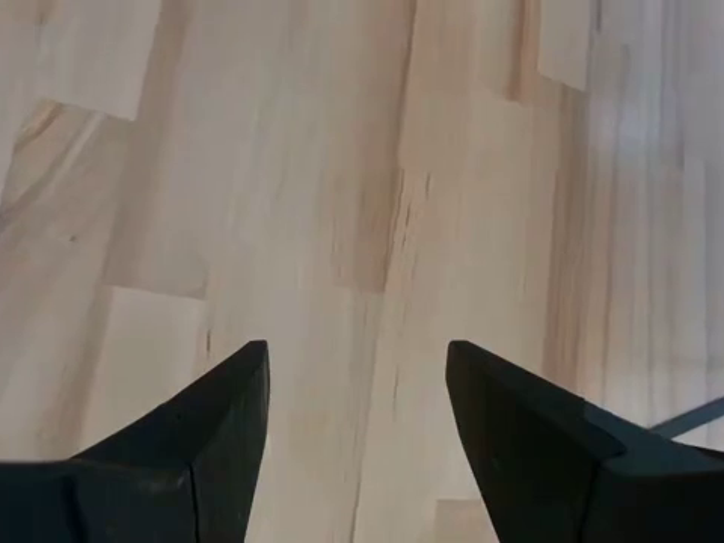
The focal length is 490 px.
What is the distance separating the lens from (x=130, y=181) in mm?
219

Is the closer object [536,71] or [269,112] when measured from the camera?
[269,112]

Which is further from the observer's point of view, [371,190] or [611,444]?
[371,190]

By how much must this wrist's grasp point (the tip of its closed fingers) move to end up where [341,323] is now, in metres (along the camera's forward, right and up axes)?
(0.144, -0.012, -0.007)

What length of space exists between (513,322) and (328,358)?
0.12 m

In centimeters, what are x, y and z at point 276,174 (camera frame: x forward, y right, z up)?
(24.9, -4.4, 5.0)

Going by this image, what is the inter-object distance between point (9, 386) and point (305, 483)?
138mm

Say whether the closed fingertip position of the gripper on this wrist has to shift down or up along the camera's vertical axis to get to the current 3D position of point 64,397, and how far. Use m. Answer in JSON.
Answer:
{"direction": "down", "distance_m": 0.034}

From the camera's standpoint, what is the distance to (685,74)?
0.39 m

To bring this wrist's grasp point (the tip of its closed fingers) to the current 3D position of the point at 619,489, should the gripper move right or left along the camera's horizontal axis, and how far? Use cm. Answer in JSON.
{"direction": "right", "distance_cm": 2.8}

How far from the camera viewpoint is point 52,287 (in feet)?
0.66

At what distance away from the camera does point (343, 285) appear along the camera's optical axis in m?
0.26

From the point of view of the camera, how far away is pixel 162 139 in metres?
0.23

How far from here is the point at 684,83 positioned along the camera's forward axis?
39.1 centimetres

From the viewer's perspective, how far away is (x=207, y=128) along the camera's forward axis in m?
0.24

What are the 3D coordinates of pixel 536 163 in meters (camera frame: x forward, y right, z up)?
(0.321, 0.110, 0.068)

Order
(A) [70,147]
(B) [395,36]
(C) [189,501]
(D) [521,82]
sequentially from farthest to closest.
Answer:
(D) [521,82] > (B) [395,36] > (A) [70,147] > (C) [189,501]

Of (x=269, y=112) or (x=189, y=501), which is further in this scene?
(x=269, y=112)

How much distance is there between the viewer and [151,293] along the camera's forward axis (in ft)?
0.71

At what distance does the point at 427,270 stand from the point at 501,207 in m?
0.07

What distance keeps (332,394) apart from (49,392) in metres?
0.13

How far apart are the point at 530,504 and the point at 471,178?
0.797 ft

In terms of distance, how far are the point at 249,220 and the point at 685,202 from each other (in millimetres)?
320

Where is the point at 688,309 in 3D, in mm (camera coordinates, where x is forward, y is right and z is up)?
(361, 228, -27)

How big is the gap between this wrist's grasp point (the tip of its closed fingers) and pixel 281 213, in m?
0.15

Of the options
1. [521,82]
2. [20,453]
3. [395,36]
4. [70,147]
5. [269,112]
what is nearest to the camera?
[20,453]

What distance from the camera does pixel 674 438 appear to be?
0.34 meters
